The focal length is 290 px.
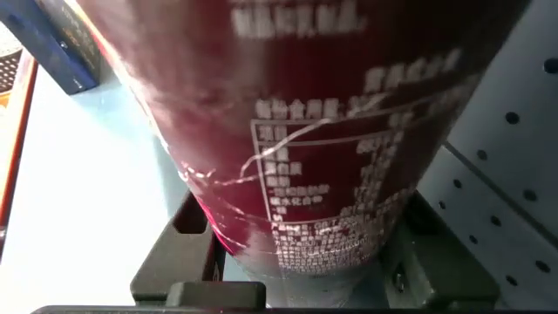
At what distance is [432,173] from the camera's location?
185 millimetres

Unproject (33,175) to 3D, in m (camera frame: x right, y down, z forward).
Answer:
(-0.235, 0.020, 0.265)

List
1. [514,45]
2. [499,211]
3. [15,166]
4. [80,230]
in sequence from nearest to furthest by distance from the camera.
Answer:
[514,45]
[499,211]
[80,230]
[15,166]

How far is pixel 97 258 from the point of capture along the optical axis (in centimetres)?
20.7

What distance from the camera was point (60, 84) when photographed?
0.999ft

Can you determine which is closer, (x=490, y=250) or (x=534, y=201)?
(x=534, y=201)

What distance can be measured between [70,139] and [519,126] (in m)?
0.37

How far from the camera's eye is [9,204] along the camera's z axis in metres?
0.24

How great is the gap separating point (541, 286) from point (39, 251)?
326 millimetres

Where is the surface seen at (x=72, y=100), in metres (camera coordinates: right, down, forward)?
(-0.251, -0.065, 0.337)

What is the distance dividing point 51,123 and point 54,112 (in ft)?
0.07

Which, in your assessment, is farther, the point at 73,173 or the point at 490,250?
the point at 73,173

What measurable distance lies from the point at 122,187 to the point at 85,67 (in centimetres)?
15.5

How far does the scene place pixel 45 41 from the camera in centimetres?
27.1

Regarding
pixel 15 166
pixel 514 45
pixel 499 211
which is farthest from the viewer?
pixel 15 166

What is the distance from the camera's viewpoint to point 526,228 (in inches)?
5.46

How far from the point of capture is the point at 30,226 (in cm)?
23.0

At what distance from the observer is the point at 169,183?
0.24 meters

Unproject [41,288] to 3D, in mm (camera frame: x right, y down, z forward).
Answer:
(-170, 95, 197)

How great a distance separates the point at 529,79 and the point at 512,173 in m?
0.05

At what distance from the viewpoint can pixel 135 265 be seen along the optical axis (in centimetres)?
20.1

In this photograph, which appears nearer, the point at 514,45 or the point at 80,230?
the point at 514,45
